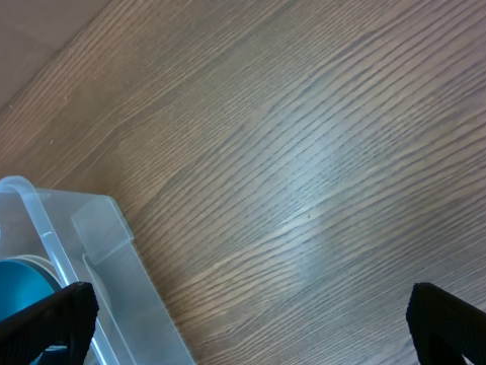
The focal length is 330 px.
Looking at the image, is the container at (x=139, y=335) situated on the gripper's left or right? Format: JSON
Answer: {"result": "left"}
The container at (x=139, y=335) is how far from the camera in cm? Round it. Format: JSON
Answer: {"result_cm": 42}
